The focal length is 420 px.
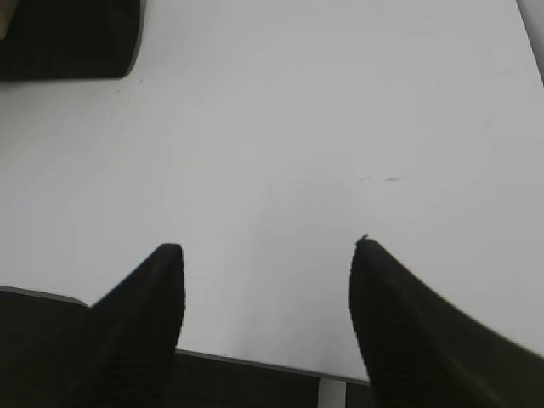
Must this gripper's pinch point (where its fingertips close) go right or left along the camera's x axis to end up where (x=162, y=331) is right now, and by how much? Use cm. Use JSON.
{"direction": "left", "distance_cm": 2.5}

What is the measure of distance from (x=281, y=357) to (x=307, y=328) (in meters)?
0.027

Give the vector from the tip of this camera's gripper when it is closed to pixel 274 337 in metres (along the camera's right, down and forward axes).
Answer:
(0.001, 0.083, 0.183)

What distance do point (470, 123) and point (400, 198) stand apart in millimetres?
118

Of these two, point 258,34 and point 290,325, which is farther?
point 258,34

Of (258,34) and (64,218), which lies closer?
(64,218)

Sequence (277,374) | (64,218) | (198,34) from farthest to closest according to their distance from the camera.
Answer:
(198,34) > (64,218) > (277,374)

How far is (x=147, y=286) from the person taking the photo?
92mm

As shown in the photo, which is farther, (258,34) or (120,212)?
(258,34)

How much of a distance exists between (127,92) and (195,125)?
0.085 m

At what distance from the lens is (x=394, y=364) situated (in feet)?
0.290

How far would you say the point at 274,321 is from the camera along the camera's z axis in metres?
0.310

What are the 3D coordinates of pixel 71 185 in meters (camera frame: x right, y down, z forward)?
(-0.178, -0.002, 0.369)

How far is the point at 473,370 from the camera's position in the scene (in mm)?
63

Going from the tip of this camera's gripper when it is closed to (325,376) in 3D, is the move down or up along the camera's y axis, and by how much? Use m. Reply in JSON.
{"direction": "down", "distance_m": 0.106}

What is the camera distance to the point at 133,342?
78 mm

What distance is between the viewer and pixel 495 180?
1.234ft

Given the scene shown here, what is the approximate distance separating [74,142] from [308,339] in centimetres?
27.7

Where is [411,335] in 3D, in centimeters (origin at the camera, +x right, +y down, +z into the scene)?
(2.6, 2.7, 7.8)

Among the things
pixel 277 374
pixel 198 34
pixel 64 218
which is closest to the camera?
pixel 277 374

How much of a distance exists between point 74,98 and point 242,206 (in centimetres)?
21.3

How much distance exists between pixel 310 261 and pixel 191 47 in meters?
0.278

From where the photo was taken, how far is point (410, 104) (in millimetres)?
423

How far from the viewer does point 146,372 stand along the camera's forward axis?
0.285ft

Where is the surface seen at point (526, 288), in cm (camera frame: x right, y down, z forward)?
(19.4, 7.7, 32.4)

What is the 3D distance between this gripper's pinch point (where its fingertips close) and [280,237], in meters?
0.225

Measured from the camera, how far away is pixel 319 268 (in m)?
0.331
